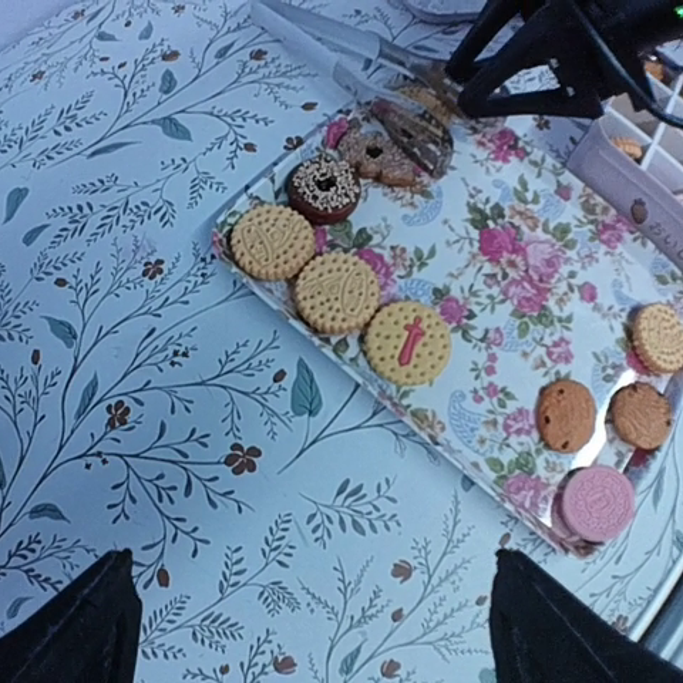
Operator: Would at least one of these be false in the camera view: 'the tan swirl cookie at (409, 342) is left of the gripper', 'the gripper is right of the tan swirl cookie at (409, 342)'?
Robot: Yes.
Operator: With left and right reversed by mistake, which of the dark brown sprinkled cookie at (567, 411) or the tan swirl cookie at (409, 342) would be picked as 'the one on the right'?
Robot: The tan swirl cookie.
